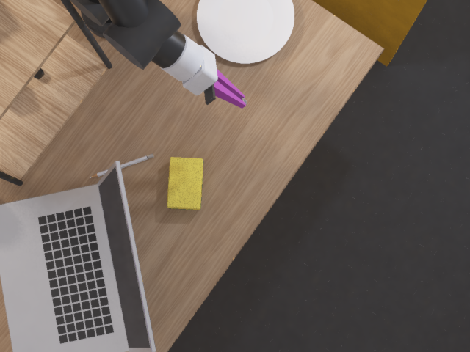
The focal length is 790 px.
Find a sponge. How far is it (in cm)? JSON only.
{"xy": [185, 183], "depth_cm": 162.7}
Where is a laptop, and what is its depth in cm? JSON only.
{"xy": [74, 271], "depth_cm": 162.5}
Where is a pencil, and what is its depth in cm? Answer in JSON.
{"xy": [126, 164], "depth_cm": 165.7}
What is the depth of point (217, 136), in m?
1.668
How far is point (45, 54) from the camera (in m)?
1.378
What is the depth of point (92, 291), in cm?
161.8
